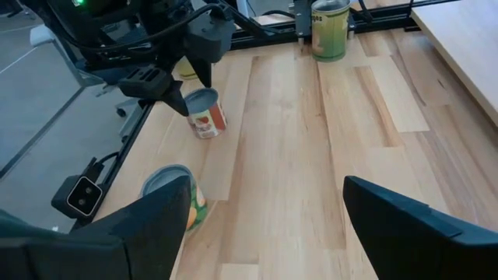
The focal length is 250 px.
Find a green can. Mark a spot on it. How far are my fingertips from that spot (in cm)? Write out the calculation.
Where the fingertips would meet: pixel (270, 185), depth ~ 10.9 cm
Green can: pixel (324, 36), depth ~ 47.1 cm
Ahead = object depth - fingertip depth = 47.1 - 10.9 = 36.2 cm
Right of the fingertips ~ 13.5 cm
Down from the fingertips ~ -21.6 cm
Straight-line distance = sqrt(ahead**2 + right**2 + down**2) = sqrt(36.2**2 + 13.5**2 + (-21.6)**2) = 44.3 cm
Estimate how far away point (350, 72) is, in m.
0.469
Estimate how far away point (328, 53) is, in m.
0.493
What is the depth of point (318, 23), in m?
0.463
